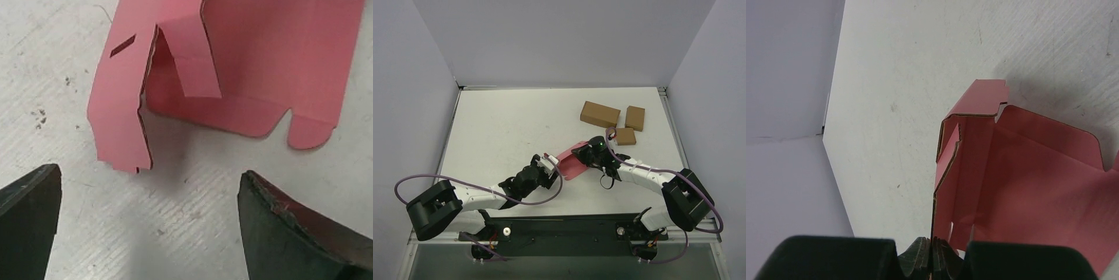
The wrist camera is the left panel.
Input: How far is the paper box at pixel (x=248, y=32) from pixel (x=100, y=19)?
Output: around 8.7 cm
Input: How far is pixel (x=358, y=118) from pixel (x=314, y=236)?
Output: around 13.8 cm
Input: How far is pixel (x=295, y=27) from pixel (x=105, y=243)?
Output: around 15.0 cm
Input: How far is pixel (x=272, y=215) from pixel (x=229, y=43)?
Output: around 14.3 cm
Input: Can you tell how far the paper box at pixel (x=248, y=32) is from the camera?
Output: around 22.6 cm
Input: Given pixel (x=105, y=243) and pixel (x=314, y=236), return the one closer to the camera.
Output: pixel (x=314, y=236)
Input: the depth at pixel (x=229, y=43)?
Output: around 22.6 cm
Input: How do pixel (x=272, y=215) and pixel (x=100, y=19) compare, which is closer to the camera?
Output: pixel (x=272, y=215)
